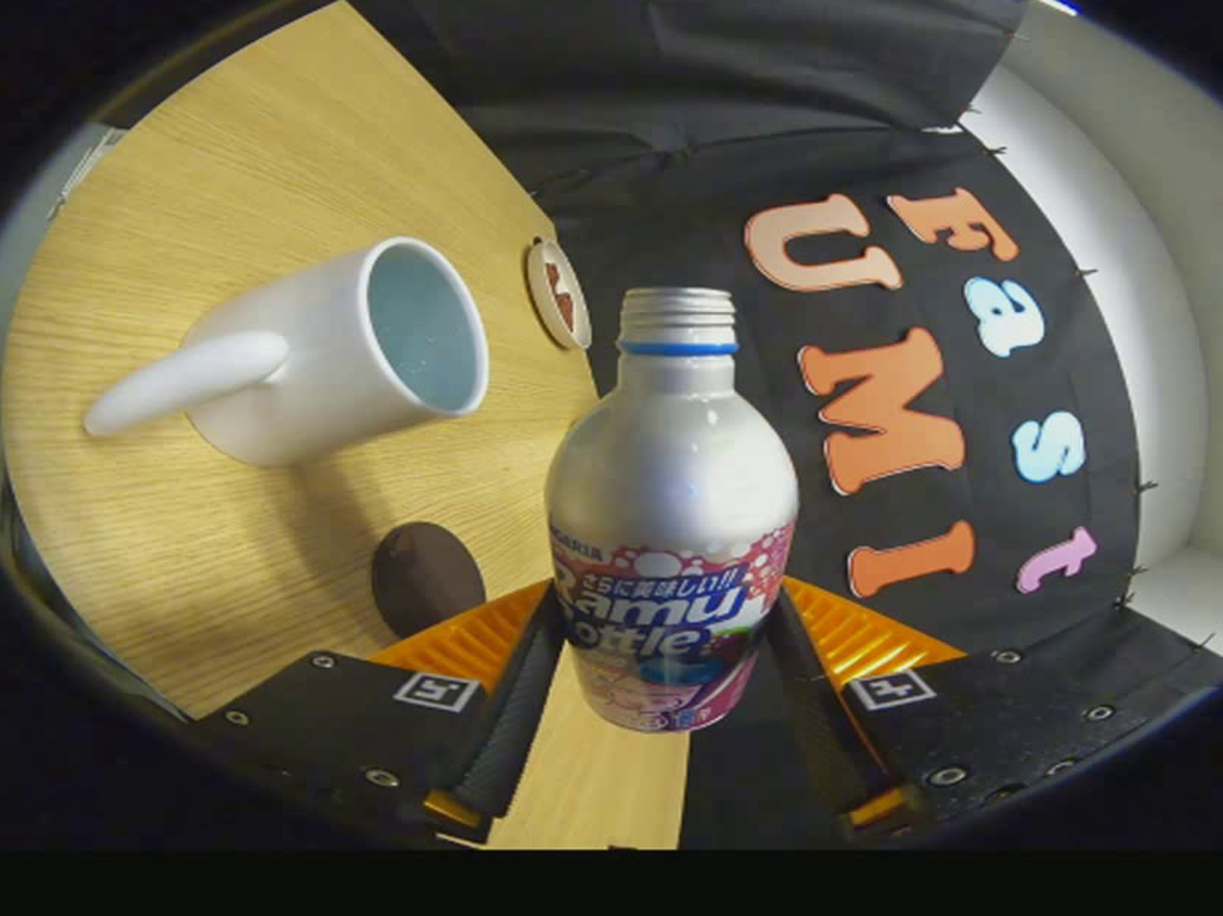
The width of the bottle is six centimetres.
